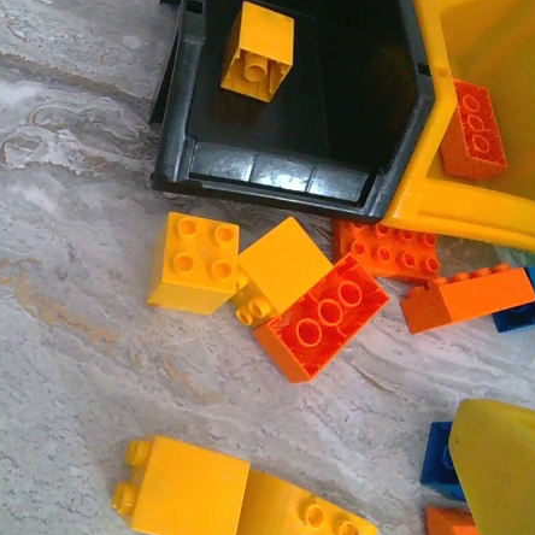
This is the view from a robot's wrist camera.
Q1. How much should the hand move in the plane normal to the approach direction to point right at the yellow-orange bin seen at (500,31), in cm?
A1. right by 19.7, then up by 6.8

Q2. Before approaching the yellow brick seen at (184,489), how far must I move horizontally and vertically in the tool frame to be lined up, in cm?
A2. left by 1.0, then down by 7.9

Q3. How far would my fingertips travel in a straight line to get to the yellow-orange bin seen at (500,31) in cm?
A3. 35.6

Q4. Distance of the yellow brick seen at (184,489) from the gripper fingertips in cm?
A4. 9.3

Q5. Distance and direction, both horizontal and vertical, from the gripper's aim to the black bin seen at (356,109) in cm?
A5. right by 7.9, then up by 2.9

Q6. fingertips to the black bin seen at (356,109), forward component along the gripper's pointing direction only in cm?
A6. 20.4

